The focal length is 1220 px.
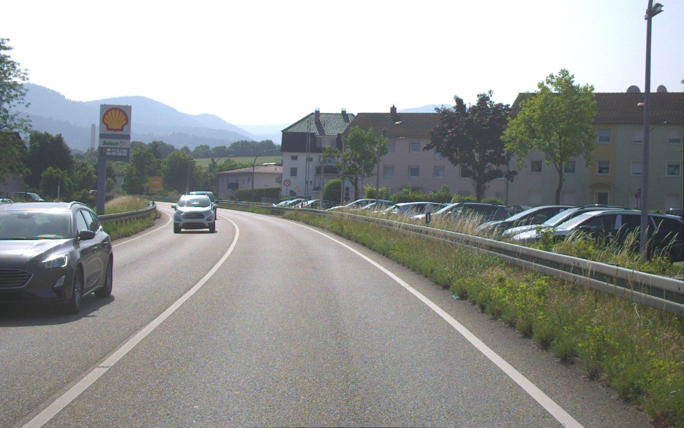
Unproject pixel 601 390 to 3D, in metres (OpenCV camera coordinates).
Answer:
(2.13, 1.46, 9.90)

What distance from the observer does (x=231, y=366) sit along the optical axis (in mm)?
11241

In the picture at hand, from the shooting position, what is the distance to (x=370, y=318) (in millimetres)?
15805

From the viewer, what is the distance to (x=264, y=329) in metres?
14.4

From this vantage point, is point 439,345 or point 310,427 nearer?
point 310,427

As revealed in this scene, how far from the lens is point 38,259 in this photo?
16.3m

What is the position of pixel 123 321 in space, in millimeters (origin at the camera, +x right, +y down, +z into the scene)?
(-2697, 1390, 15229)

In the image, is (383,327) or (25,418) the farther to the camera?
(383,327)

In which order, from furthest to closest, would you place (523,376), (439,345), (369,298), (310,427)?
(369,298), (439,345), (523,376), (310,427)

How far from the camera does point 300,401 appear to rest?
30.9ft

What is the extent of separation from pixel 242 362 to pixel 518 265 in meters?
8.43

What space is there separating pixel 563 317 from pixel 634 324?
177cm

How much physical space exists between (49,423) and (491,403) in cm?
332

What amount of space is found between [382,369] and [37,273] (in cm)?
688

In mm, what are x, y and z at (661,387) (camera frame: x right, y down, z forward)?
(2320, 1272, 8801)

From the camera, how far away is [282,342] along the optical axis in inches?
517

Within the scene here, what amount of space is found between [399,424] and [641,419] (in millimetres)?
1716

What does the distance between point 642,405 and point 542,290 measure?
680cm

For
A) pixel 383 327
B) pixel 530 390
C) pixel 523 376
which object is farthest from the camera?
pixel 383 327

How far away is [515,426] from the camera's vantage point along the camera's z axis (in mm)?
8409

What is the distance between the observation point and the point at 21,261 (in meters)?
16.1

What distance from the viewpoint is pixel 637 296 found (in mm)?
11446

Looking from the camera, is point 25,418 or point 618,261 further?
point 618,261
